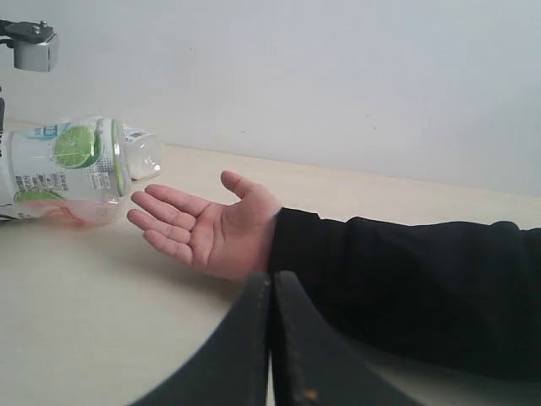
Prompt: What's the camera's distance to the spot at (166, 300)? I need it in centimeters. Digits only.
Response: 39.2

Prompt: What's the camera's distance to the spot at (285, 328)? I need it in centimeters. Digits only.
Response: 8.6

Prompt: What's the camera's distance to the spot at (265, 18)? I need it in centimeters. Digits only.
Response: 60.9

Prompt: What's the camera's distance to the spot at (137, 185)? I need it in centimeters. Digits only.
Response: 58.2

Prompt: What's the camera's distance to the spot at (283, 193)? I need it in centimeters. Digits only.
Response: 60.6

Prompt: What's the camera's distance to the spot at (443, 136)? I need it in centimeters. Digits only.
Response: 65.6

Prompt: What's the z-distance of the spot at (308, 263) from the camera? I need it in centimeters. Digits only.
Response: 31.9

